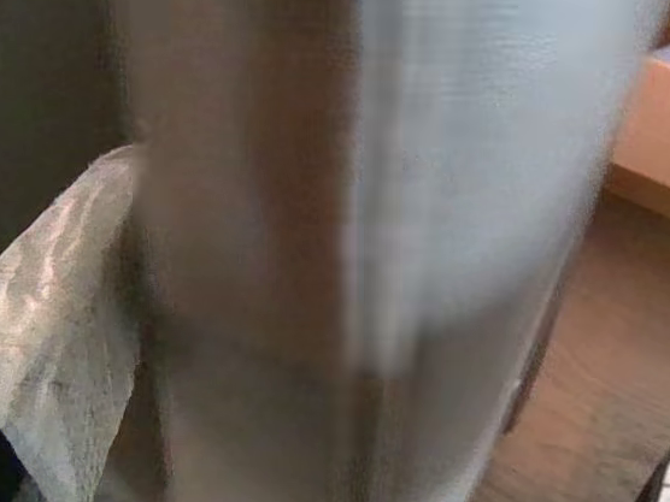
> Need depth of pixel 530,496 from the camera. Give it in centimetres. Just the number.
76.0
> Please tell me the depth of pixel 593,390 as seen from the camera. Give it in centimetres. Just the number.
82.4
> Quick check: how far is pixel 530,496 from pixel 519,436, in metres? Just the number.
0.059
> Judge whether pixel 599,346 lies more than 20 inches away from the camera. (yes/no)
yes
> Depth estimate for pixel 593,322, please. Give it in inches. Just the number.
33.3
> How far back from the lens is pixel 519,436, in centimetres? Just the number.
78.8
